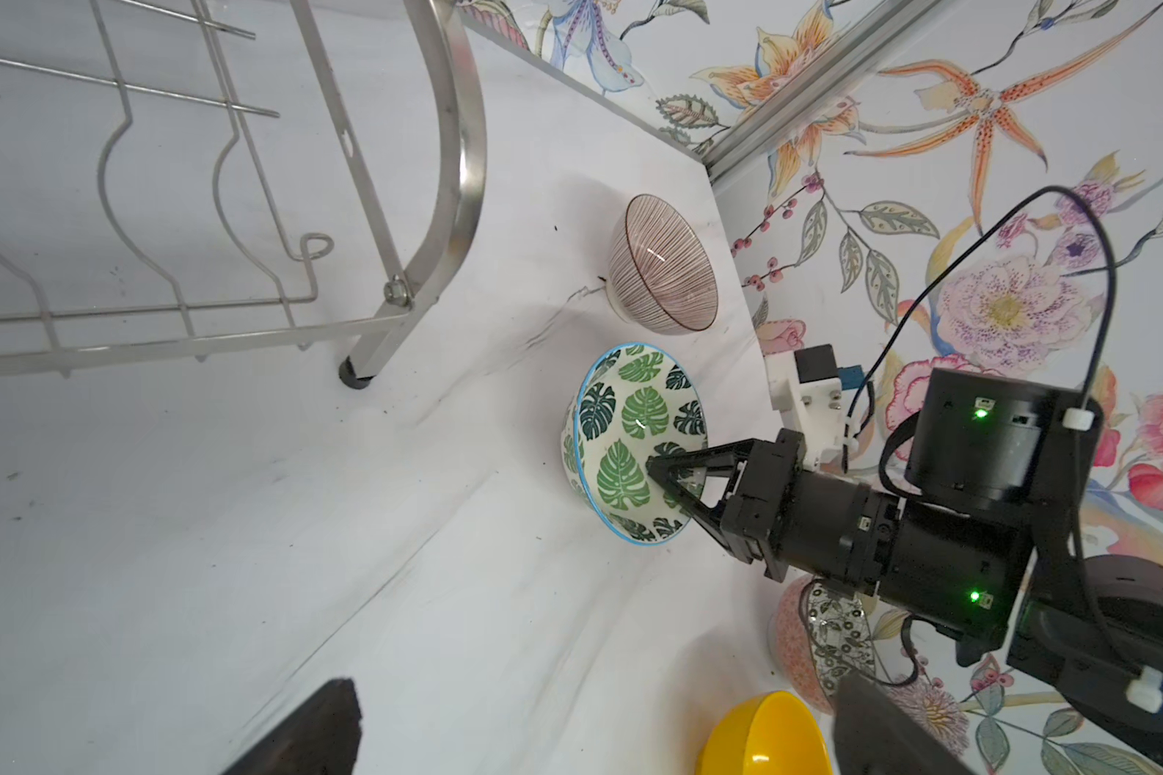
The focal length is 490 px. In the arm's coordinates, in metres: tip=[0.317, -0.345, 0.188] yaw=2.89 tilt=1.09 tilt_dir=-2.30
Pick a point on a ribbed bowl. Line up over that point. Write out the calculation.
Ribbed bowl: pixel (671, 282)
Where the gripper would land: (319, 697)
Offset right in the picture ≈ 0.222 m
Offset up in the picture ≈ 0.316 m
Picture right, in the arm's axes = (cos(yaw), sin(yaw)) = (cos(2.89), sin(2.89)) = (-0.969, 0.249)
Picture up, in the arm's axes = (-sin(yaw), cos(yaw)) = (-0.249, -0.969)
Move = offset right × picture right + offset up × picture up = 0.222 × (-0.969, 0.249) + 0.316 × (-0.249, -0.969) = (-0.294, -0.251) m
New position = tip + move = (0.317, -0.345) + (-0.294, -0.251) = (0.023, -0.596) m
Length of the move = √((-0.294)² + (-0.251)²) = 0.387 m
Lined up already (within 0.02 m)? 0.387 ≥ 0.02, so no
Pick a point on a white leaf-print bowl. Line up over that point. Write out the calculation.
White leaf-print bowl: pixel (636, 408)
Where the gripper would land: (319, 697)
Offset right in the picture ≈ 0.163 m
Offset up in the picture ≈ 0.171 m
Picture right, in the arm's axes = (cos(yaw), sin(yaw)) = (cos(2.89), sin(2.89)) = (-0.969, 0.249)
Picture up, in the arm's axes = (-sin(yaw), cos(yaw)) = (-0.249, -0.969)
Move = offset right × picture right + offset up × picture up = 0.163 × (-0.969, 0.249) + 0.171 × (-0.249, -0.969) = (-0.201, -0.125) m
New position = tip + move = (0.317, -0.345) + (-0.201, -0.125) = (0.116, -0.470) m
Length of the move = √((-0.201)² + (-0.125)²) = 0.237 m
Lined up already (within 0.02 m)? 0.237 ≥ 0.02, so no
